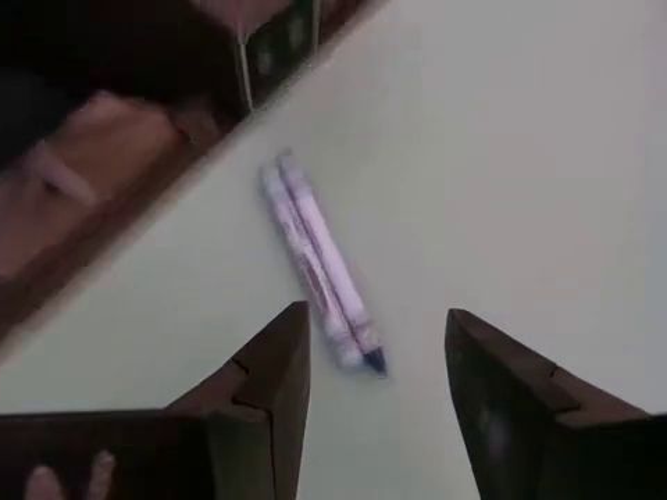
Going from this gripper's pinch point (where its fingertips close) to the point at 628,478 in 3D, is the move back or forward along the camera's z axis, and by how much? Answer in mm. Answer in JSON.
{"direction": "back", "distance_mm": 59}

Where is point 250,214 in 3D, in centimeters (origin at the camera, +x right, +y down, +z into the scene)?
(-3.1, -1.3, 17.1)

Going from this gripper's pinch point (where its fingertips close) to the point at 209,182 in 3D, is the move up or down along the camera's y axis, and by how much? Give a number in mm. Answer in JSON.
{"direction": "up", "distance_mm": 45}

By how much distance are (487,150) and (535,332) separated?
0.082m

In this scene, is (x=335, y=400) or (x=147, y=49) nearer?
(x=335, y=400)

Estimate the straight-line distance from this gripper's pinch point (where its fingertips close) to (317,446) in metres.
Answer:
0.062

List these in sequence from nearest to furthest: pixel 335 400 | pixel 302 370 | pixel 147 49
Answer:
pixel 302 370, pixel 335 400, pixel 147 49

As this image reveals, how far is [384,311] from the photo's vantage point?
0.168m

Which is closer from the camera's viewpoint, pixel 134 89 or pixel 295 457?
pixel 295 457

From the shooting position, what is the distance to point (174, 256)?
0.527 ft

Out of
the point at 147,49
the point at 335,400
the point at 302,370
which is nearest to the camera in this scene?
the point at 302,370

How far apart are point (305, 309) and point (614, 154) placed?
19.1cm

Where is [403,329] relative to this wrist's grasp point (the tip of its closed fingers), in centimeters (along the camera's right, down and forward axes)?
(1.4, 1.1, 5.8)

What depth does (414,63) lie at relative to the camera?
8.34 inches

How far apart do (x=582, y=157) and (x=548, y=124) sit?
0.074 ft

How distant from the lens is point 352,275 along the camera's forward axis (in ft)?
0.560

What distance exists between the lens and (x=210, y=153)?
0.177 m

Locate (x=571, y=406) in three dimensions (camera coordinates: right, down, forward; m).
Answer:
(0.034, 0.023, 0.064)

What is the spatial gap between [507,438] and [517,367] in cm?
1.2

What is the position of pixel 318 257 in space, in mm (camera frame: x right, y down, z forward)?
(-5, 3, 171)

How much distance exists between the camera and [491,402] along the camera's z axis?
8.1 centimetres

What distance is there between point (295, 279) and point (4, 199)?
0.104 m

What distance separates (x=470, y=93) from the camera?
212mm

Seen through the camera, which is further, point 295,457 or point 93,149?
point 93,149

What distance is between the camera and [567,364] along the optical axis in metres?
0.174

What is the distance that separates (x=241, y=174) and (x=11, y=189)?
7.9 centimetres

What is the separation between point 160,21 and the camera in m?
0.171
